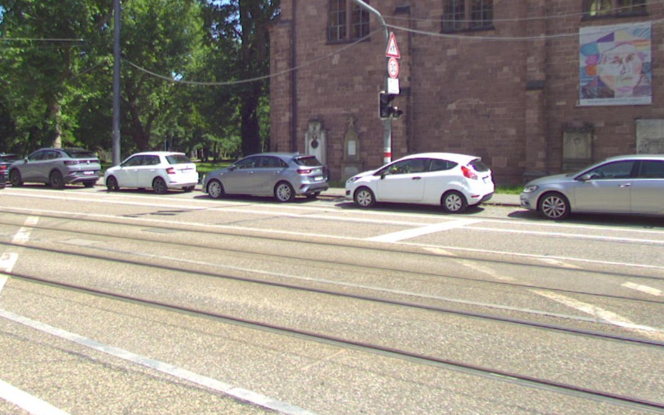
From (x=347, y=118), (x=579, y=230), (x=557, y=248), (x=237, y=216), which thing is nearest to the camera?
(x=557, y=248)

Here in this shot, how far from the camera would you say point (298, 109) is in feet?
84.1

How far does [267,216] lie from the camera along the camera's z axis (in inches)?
634

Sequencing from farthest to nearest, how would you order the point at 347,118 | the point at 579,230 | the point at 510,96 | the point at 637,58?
the point at 347,118 > the point at 510,96 > the point at 637,58 > the point at 579,230

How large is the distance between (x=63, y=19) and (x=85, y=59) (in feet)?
13.4

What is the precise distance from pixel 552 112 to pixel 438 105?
12.4 feet

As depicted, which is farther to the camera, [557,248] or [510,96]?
[510,96]

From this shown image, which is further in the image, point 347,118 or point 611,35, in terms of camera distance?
point 347,118

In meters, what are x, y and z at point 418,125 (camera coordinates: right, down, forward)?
(3.12, -2.97, 23.78)

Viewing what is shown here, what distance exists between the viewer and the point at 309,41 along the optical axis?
25248 millimetres

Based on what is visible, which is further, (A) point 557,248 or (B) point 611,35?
(B) point 611,35

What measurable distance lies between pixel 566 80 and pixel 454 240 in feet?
40.2

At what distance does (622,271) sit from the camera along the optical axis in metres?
8.69

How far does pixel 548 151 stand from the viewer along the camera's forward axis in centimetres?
2223

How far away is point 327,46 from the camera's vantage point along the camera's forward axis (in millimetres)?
24943

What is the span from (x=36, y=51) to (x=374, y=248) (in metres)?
30.2

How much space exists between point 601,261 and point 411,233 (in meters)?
4.07

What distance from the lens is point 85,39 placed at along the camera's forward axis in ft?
116

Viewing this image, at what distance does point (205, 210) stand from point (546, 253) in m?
10.2

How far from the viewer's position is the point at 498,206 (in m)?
18.1

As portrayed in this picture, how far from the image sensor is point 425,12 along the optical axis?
919 inches

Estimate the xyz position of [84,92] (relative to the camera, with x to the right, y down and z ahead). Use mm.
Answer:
(-22366, -10045, 54403)

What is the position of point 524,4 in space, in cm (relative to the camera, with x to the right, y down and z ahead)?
(651, -678, 2207)
